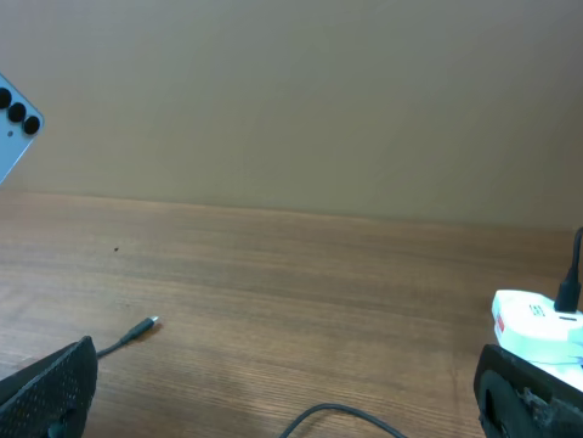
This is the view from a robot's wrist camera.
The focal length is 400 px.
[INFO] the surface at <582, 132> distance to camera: 52 centimeters
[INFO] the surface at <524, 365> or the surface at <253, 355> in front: the surface at <524, 365>
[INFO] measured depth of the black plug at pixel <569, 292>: 32 centimeters
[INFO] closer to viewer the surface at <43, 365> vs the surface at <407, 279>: the surface at <43, 365>
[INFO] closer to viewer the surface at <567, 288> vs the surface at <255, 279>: the surface at <567, 288>
